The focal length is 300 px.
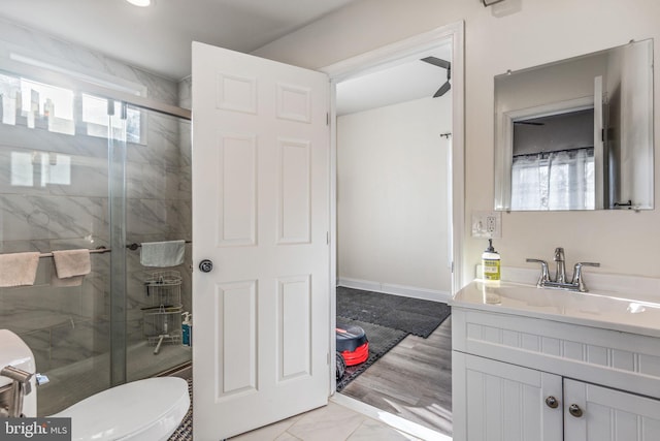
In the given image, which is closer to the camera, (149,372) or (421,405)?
(421,405)

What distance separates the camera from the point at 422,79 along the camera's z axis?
336 cm

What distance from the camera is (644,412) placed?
2.83 feet

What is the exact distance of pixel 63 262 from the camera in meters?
1.82

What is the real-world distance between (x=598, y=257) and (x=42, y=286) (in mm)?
3087

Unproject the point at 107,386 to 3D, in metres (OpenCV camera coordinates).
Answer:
(-1.51, 1.13, 2.06)

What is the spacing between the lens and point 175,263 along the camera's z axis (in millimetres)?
2494

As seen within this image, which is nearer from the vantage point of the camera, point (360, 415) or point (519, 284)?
point (519, 284)

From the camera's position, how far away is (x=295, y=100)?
183 cm

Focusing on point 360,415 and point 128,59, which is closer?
point 360,415

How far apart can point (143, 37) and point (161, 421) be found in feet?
8.13

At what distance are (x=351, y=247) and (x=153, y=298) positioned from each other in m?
2.89

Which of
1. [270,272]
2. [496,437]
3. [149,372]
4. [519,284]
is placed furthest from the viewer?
[149,372]

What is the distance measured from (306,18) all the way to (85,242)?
7.11 feet

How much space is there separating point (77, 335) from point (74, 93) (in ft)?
5.38

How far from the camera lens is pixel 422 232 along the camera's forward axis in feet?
13.2

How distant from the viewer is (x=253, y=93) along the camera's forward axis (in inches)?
67.2

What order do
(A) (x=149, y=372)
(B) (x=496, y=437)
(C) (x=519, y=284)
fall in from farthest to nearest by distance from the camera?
(A) (x=149, y=372)
(C) (x=519, y=284)
(B) (x=496, y=437)

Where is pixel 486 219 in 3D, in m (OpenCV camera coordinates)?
(0.76, -0.01, 1.47)

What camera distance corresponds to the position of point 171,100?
2.98m

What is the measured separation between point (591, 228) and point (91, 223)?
2.95 m

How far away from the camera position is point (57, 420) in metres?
1.00

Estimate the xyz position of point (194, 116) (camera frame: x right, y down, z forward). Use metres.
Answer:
(-0.70, -0.54, 1.57)
